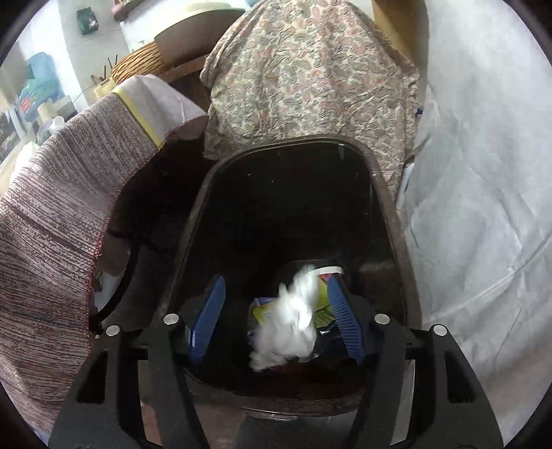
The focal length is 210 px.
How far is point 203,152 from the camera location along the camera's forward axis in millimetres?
620

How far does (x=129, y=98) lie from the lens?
0.537 ft

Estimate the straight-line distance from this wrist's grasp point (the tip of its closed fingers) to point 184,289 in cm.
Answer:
10.9

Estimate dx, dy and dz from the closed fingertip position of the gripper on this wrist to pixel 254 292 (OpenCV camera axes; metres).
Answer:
(-0.039, 0.084, 0.227)

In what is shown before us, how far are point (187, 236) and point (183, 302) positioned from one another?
0.068 meters

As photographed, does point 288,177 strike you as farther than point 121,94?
Yes

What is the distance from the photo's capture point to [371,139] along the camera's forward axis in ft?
1.634

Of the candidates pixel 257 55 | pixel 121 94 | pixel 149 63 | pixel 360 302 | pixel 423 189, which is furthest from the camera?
pixel 149 63

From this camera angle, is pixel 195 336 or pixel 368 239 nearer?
pixel 195 336

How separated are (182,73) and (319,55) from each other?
37.0 cm

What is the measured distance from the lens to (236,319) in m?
0.273

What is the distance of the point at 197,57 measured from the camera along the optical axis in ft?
1.345

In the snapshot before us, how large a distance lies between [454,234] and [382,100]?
0.389m

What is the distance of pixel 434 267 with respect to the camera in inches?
9.20

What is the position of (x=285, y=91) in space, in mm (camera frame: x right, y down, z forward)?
(23, -325, 454)

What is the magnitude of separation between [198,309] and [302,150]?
250mm

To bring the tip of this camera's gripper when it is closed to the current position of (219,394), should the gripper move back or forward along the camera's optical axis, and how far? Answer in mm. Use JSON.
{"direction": "back", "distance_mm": 23}

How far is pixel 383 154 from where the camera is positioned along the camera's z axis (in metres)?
0.514

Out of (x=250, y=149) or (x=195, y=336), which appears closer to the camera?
(x=195, y=336)

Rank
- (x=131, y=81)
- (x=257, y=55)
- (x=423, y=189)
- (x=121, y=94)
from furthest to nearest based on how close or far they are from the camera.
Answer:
(x=257, y=55) → (x=423, y=189) → (x=131, y=81) → (x=121, y=94)

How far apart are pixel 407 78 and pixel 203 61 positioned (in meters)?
0.557

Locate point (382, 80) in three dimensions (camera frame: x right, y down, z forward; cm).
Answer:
(25.4, -33.9, 37.6)

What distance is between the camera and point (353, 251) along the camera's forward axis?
1.117 ft

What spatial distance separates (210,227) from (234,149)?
0.426 meters

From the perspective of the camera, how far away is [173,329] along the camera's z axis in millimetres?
65

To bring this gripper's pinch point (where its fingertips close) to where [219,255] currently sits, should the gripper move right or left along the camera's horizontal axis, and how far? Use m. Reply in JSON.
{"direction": "left", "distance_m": 0.074}

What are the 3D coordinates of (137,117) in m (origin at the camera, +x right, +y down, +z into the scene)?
(-0.152, -0.115, 0.174)
